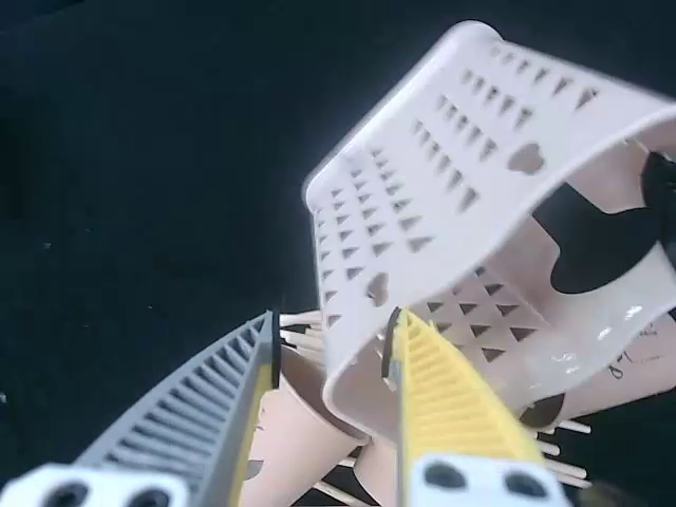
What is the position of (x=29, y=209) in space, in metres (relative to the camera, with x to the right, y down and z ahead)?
(-0.208, -0.026, 0.339)

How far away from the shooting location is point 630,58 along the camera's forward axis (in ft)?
1.165

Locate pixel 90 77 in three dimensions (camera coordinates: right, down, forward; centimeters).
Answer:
(-17.8, -12.8, 36.6)

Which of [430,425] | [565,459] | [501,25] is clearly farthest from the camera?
[501,25]

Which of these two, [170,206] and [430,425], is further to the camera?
[170,206]

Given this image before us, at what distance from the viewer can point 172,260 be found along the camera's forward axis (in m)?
0.330

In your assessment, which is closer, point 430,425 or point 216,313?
point 430,425

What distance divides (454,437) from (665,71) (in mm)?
387

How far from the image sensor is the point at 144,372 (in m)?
0.317

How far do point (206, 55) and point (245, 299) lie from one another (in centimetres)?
19.0

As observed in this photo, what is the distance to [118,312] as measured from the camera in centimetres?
32.4

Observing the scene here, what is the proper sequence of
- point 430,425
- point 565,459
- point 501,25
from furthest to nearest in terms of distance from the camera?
point 501,25 → point 565,459 → point 430,425

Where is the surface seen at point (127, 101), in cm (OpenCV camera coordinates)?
(-14.8, -10.7, 35.9)

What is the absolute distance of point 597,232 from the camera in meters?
0.331

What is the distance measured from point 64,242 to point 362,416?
25.4cm

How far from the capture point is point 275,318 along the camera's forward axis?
126mm

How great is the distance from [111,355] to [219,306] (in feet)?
0.250

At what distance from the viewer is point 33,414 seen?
0.311 m

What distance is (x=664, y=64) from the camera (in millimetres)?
353

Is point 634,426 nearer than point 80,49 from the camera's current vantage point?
Yes

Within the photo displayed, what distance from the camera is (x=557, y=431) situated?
1.016ft

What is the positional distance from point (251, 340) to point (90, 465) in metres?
0.048

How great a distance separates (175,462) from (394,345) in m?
0.060
